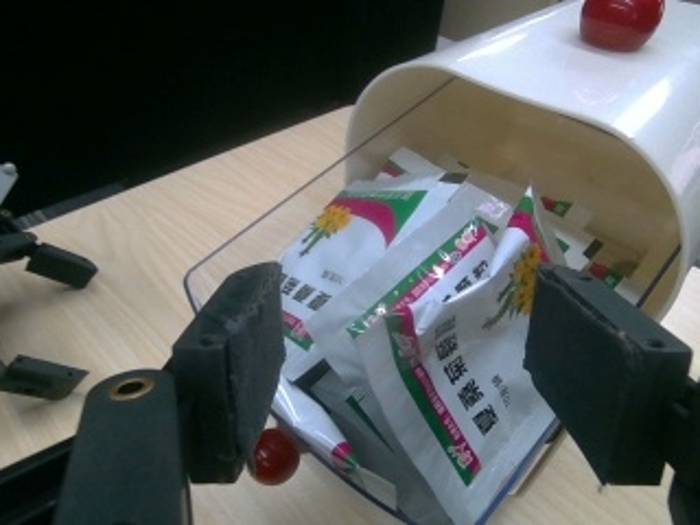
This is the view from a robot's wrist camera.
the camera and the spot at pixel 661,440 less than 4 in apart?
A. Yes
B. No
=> A
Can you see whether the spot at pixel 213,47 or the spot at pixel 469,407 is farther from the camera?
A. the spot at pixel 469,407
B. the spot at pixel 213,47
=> B
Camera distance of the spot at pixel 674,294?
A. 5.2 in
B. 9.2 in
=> A
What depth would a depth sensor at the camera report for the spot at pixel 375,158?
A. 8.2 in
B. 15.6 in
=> A
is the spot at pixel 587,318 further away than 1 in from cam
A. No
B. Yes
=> B
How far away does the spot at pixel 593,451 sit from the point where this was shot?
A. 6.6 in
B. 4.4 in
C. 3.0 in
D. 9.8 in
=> C
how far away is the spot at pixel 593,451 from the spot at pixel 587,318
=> 0.8 in.
